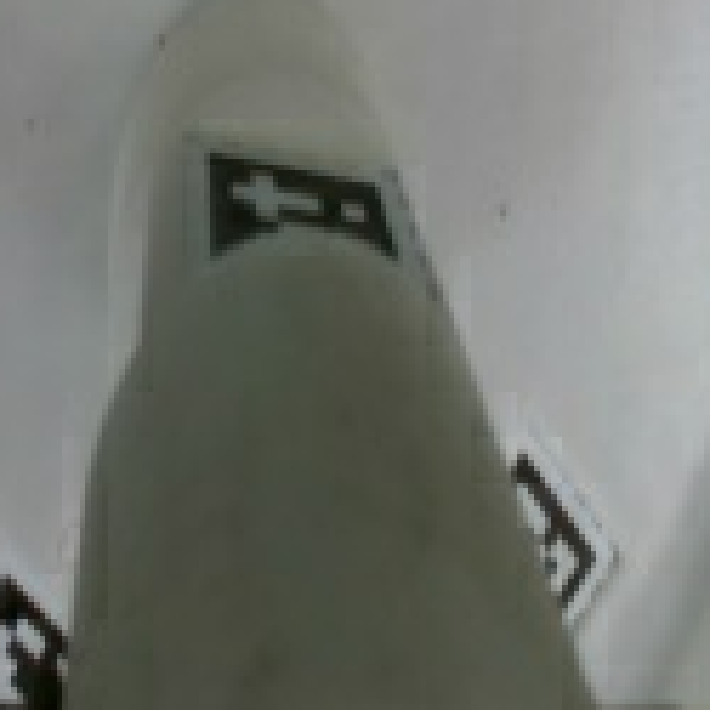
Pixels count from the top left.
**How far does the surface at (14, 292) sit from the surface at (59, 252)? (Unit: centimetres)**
0.8 cm.

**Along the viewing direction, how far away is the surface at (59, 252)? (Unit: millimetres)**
133 mm.

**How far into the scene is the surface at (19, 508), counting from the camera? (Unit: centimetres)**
14.2 cm.

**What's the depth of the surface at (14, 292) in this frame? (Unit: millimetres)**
133 mm.

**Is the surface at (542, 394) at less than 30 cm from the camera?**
Yes.

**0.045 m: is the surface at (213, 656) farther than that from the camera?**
Yes.

